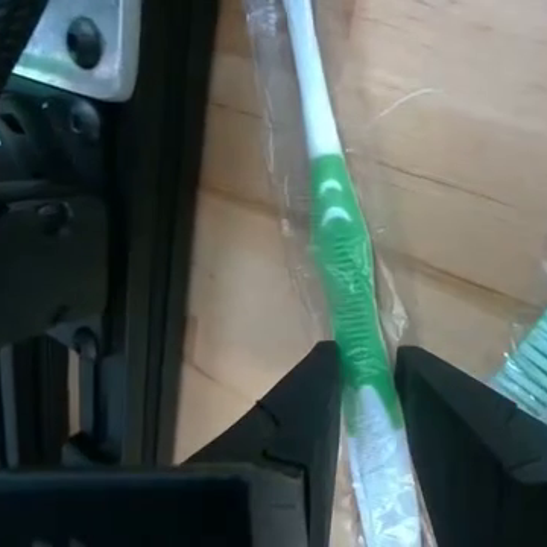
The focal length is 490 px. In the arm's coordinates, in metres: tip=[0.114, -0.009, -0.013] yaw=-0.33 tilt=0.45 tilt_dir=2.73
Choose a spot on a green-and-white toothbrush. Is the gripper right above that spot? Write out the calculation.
Green-and-white toothbrush: at (339, 260)
Spot straight below the gripper: (373, 363)
Gap right in the image ≈ -0.006 m
Gap up in the image ≈ 0.024 m
Image right, in the arm's axes = (cos(yaw), sin(yaw)) = (cos(-0.33), sin(-0.33)) = (0.946, -0.324)
Image up, in the arm's axes = (-sin(yaw), cos(yaw)) = (0.324, 0.946)
Move = gap right × image right + gap up × image up = -0.006 × (0.946, -0.324) + 0.024 × (0.324, 0.946) = (0.002, 0.025) m
Goal = tip + move = (0.114, -0.009) + (0.002, 0.025) = (0.116, 0.016) m
Length of the move = √(0.002² + 0.025²) = 0.025 m
Lined up (within 0.02 m)? 0.025 ≥ 0.02, so no
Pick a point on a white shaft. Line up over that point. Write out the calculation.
White shaft: at (313, 94)
Spot straight below the gripper: (373, 363)
Gap right in the image ≈ -0.013 m
Gap up in the image ≈ 0.057 m
Image right, in the arm's axes = (cos(yaw), sin(yaw)) = (cos(-0.33), sin(-0.33)) = (0.946, -0.324)
Image up, in the arm's axes = (-sin(yaw), cos(yaw)) = (0.324, 0.946)
Move = gap right × image right + gap up × image up = -0.013 × (0.946, -0.324) + 0.057 × (0.324, 0.946) = (0.006, 0.058) m
Goal = tip + move = (0.114, -0.009) + (0.006, 0.058) = (0.120, 0.049) m
Length of the move = √(0.006² + 0.058²) = 0.058 m
Already lined up (within 0.02 m)? 0.058 ≥ 0.02, so no
